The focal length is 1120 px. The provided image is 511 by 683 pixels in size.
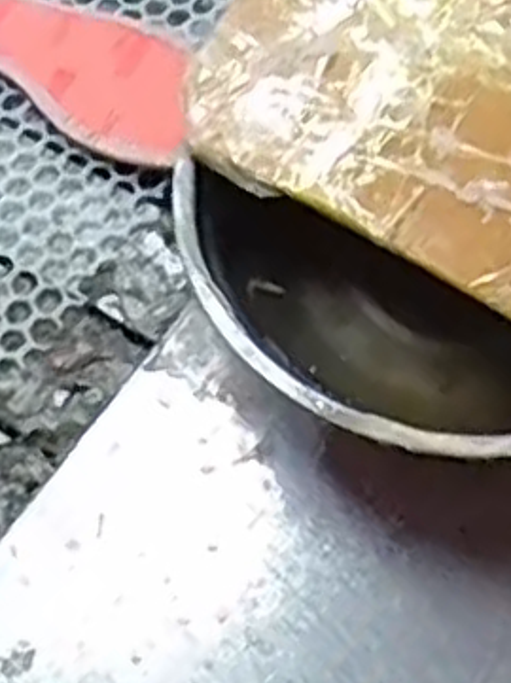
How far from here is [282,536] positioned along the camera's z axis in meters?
0.423

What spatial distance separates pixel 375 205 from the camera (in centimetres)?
41.0

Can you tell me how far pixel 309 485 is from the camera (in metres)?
0.432

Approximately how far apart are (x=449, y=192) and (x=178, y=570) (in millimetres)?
173

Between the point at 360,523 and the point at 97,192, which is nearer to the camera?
the point at 360,523

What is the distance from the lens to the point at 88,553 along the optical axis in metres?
0.428

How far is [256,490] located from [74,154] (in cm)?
21.3

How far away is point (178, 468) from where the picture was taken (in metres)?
0.441

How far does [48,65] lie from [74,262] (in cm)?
11.7

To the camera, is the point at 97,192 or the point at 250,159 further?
the point at 97,192

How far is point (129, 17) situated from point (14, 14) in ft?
0.201

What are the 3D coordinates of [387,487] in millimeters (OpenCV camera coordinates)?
(50, 56, 428)

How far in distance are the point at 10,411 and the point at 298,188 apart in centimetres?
16.9

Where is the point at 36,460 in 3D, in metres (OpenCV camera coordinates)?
(-0.093, 0.050, 0.479)

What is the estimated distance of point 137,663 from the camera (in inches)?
15.95

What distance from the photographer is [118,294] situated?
51.4 centimetres

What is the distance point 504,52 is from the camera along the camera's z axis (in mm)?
438

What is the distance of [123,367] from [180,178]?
0.336 feet

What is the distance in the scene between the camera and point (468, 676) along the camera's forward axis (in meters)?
0.393

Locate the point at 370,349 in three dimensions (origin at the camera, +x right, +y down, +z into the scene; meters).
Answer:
(0.046, 0.003, 0.445)
